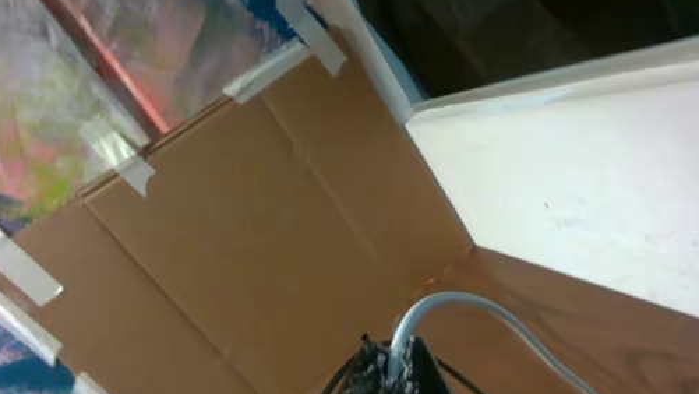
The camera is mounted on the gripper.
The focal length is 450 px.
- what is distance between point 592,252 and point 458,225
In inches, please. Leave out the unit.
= 16.3
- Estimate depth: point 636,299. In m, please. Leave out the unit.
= 0.665
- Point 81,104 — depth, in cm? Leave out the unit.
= 87.1
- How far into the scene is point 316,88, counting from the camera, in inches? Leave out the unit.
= 38.6
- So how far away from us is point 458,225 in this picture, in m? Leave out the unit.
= 1.097
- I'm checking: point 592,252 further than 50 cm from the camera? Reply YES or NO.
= YES
